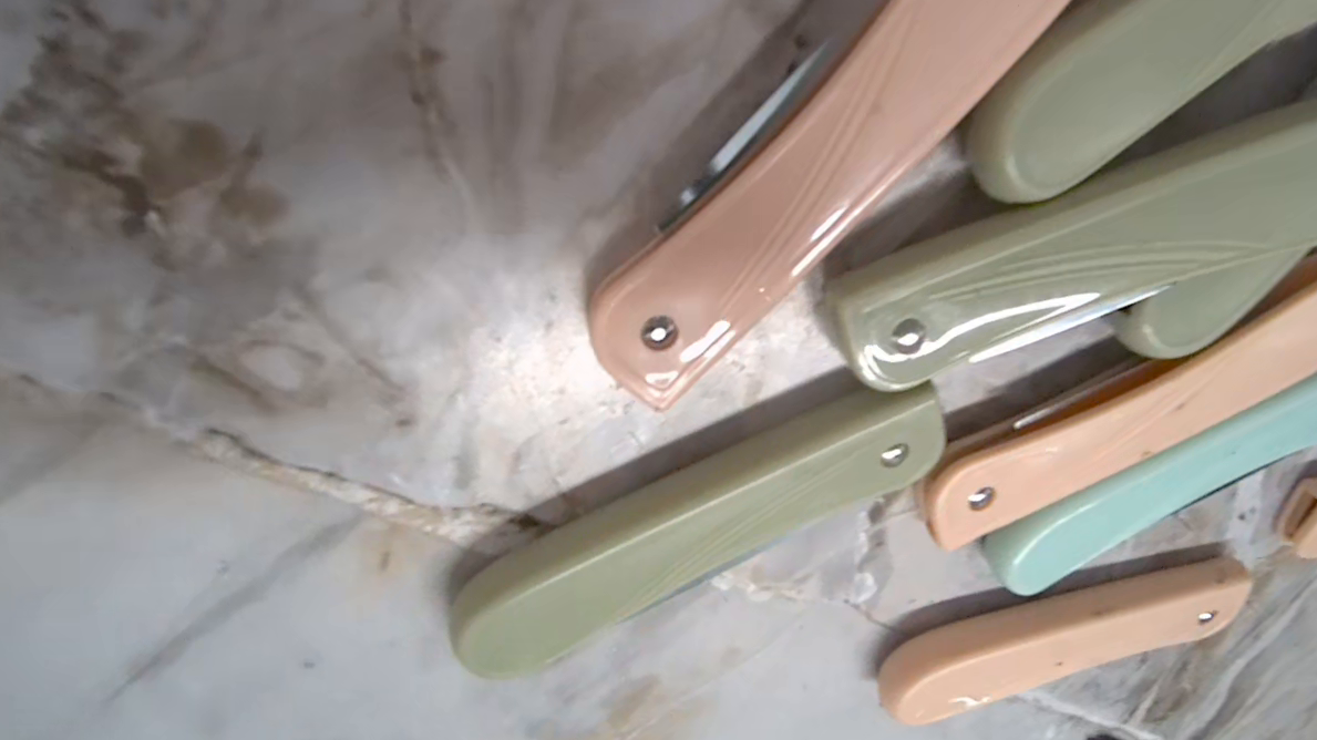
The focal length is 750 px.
Would the sage-green fruit knife at (854, 448) go between two walls 1 centimetre apart?
Answer: Nope
What is the maximum extent of the sage-green fruit knife at (854, 448)? Say it as you would aloud.
Answer: Ten centimetres
